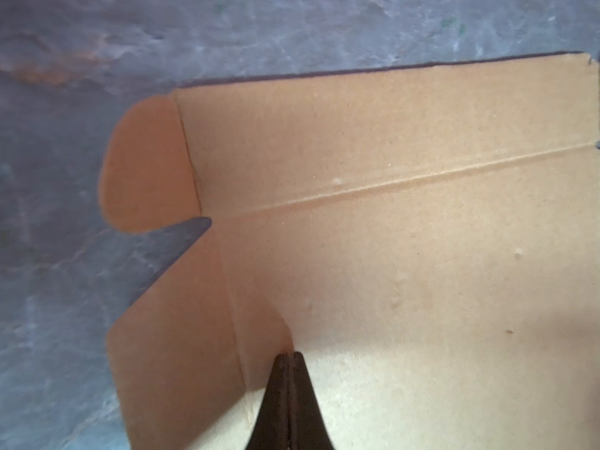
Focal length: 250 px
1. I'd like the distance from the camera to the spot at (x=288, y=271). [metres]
0.096 metres
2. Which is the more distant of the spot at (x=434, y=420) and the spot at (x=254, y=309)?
the spot at (x=434, y=420)
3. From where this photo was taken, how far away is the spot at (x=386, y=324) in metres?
0.108 metres
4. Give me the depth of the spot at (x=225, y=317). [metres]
0.091 metres
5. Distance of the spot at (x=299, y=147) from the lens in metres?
0.093 metres
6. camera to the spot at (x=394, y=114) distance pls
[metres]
0.102 metres
